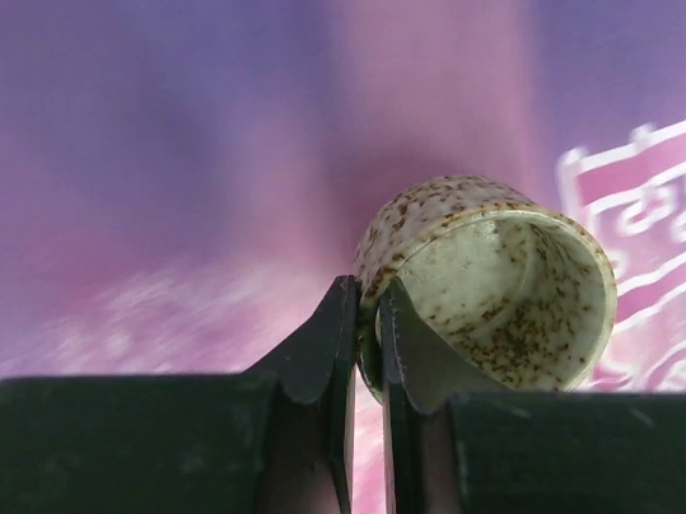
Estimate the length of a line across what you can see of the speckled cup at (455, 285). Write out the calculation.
Physical size ≈ 6.6 cm
Edge pixels: (361, 291), (613, 277)
Apparent size = sqrt((613 - 361)^2 + (291 - 277)^2) = 252 px
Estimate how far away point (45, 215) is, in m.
0.144
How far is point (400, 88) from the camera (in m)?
0.159
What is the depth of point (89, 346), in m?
0.161
